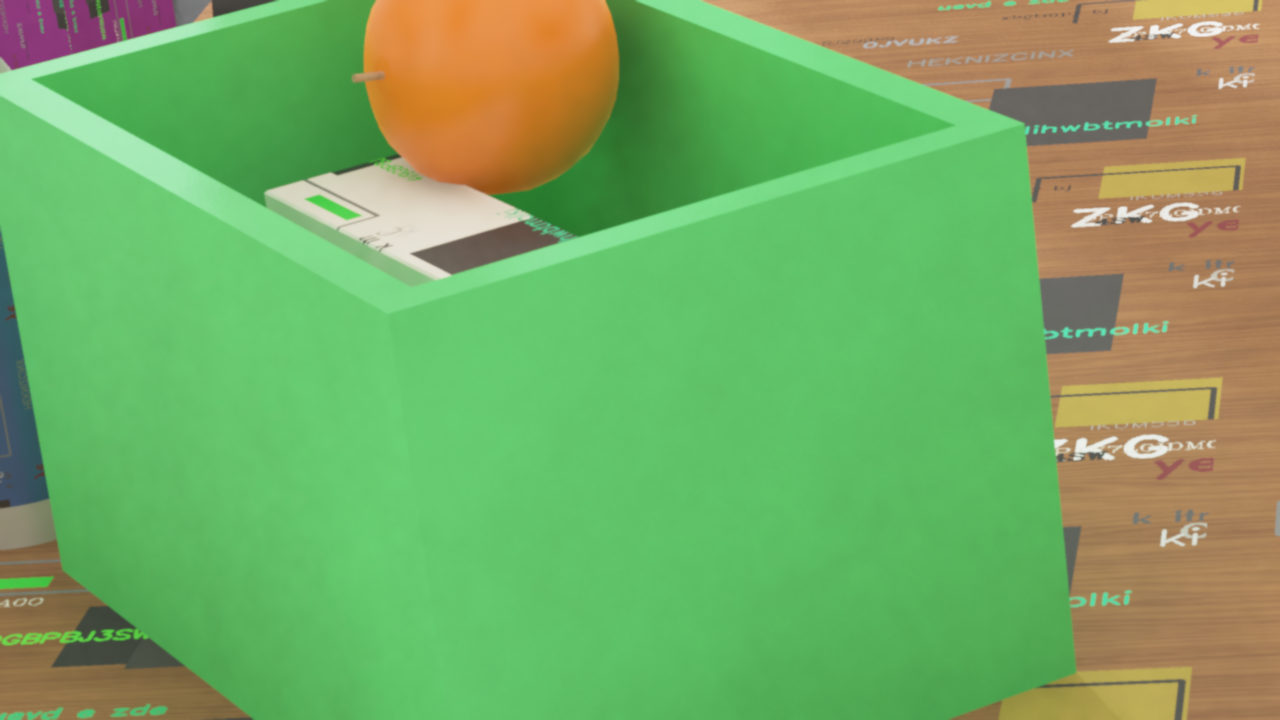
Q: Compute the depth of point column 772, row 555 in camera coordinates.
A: 4 feet
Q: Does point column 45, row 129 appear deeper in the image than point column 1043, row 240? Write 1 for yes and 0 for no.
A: 0
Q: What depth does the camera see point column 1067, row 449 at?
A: 5 feet
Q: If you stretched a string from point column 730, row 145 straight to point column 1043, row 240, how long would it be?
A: 1 foot
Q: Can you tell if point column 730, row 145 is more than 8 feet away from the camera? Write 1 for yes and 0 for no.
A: 0
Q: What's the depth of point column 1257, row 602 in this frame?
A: 4 feet
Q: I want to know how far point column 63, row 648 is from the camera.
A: 5 feet
